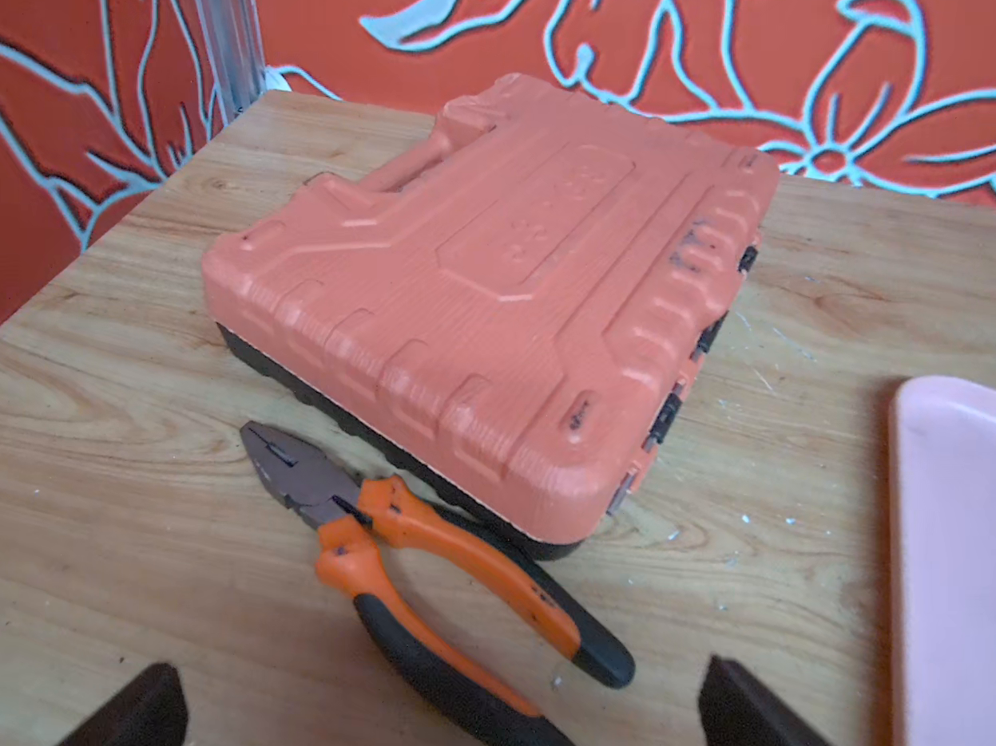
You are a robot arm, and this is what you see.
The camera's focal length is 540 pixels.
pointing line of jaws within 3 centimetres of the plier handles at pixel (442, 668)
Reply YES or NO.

NO

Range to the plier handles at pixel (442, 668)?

16.2 centimetres

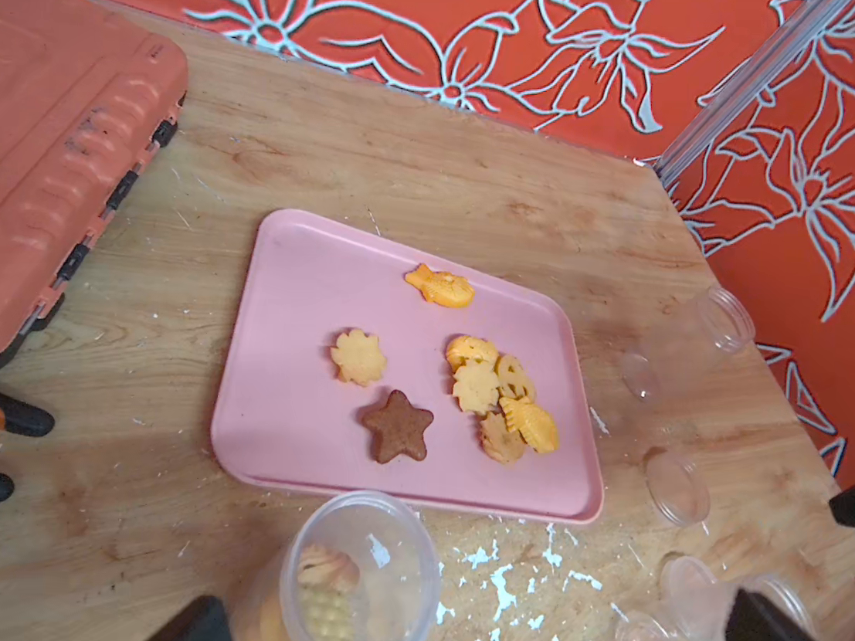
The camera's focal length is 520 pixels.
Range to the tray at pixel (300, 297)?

40.2 centimetres

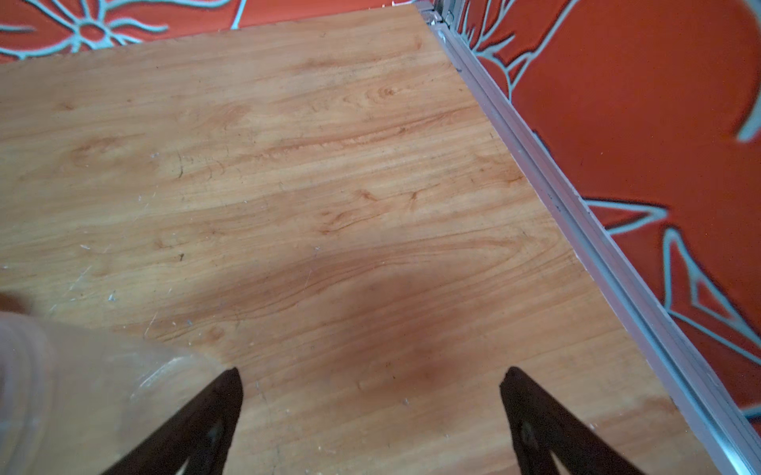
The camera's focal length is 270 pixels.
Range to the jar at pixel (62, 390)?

15.8 centimetres

